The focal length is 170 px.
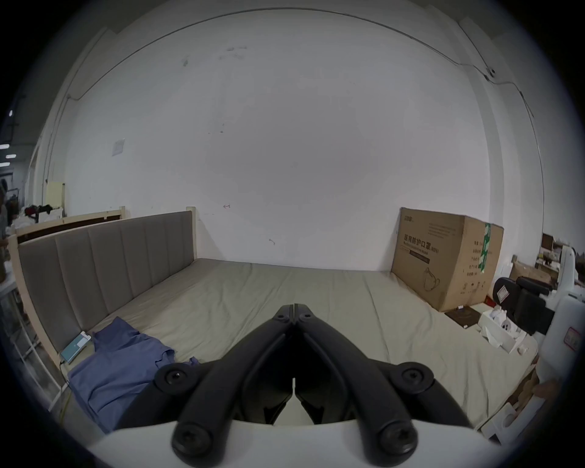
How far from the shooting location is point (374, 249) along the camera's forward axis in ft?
3.88

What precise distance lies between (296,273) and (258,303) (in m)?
0.40

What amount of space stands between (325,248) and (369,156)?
2.374ft

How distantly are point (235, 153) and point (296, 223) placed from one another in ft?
2.12

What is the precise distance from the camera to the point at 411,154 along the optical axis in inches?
40.49

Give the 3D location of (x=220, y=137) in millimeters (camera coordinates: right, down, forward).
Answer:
(-517, -693, 1041)

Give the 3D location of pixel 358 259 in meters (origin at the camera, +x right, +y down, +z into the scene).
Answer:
(0.480, 0.178, 1.196)

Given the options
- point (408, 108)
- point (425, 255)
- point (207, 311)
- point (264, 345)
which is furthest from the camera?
point (408, 108)

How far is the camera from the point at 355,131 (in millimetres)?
1019

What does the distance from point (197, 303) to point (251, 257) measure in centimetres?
59.6

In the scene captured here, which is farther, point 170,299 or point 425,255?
point 425,255

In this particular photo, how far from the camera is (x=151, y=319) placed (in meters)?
0.46

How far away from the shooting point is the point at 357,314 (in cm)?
65.7

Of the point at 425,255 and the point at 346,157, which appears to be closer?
the point at 425,255

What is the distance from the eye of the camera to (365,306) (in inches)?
28.21

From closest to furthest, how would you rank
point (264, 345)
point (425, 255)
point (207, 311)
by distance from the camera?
point (264, 345) < point (207, 311) < point (425, 255)

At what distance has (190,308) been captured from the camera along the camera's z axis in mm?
588

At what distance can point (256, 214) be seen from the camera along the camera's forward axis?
45.11 inches

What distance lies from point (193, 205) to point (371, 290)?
1.31 metres

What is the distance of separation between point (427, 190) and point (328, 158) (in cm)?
85.1

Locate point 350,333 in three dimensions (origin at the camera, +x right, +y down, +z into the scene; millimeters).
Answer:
(209, 357, 542)

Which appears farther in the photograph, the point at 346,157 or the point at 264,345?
the point at 346,157

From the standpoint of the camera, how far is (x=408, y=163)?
104.5cm
